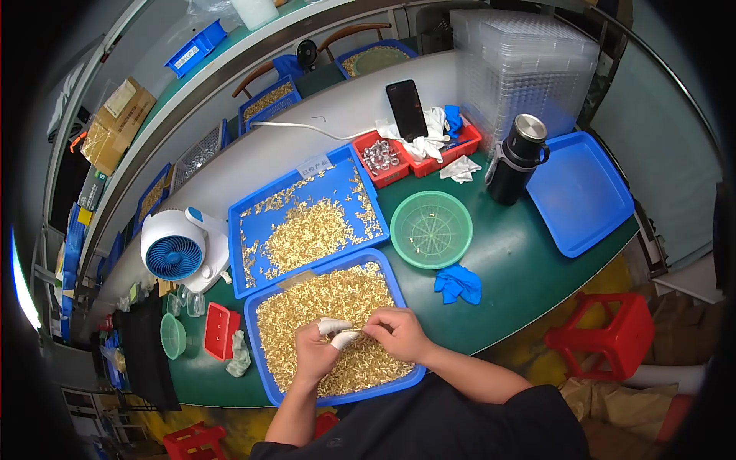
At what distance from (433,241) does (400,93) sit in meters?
0.35

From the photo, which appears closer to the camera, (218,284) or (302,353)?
(302,353)

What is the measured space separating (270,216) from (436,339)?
52.6 cm

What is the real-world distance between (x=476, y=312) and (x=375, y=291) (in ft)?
0.71

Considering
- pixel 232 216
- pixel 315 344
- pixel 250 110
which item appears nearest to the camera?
pixel 315 344

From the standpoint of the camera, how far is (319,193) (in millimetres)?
602

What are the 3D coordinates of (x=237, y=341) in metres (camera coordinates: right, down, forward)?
(-0.340, 0.268, 0.467)

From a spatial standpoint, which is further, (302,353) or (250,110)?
(250,110)

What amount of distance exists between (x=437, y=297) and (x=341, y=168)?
1.332 ft

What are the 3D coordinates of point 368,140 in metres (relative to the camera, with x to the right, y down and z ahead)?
(-0.016, -0.246, 0.587)

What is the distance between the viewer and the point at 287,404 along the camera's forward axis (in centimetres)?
31.0

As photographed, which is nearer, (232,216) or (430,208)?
(430,208)

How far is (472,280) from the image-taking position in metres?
0.43

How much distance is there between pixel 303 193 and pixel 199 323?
55.4 cm

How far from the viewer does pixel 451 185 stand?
54.8 centimetres

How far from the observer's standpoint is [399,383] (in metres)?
0.39

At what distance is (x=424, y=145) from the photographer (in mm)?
510

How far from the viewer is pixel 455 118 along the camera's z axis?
51.6 cm

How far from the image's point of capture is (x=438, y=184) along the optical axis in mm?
551

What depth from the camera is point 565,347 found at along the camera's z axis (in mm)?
788

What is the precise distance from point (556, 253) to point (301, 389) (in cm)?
58.1

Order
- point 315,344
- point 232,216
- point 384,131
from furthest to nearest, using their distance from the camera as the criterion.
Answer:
point 232,216 > point 384,131 > point 315,344

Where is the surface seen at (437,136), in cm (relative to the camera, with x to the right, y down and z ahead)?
(15.7, -24.4, 53.9)
